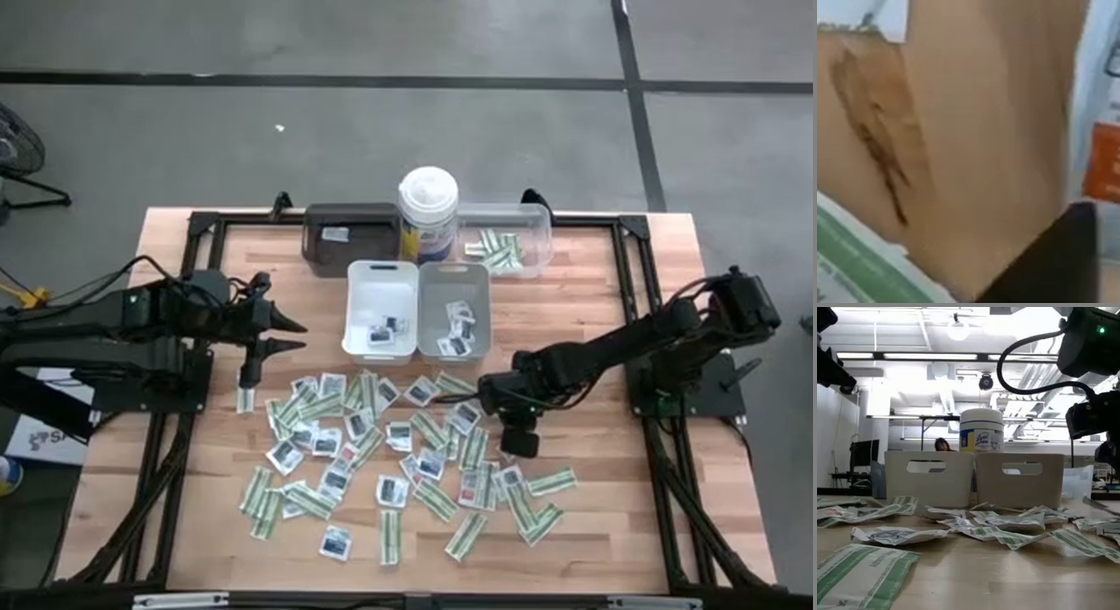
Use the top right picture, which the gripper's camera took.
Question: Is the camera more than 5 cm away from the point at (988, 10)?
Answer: yep

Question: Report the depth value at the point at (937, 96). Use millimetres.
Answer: 103 mm

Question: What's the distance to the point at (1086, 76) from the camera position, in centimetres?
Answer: 10 cm

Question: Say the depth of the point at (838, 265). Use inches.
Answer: 4 in

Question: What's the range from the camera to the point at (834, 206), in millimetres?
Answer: 111 mm

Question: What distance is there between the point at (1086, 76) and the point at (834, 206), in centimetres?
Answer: 5 cm

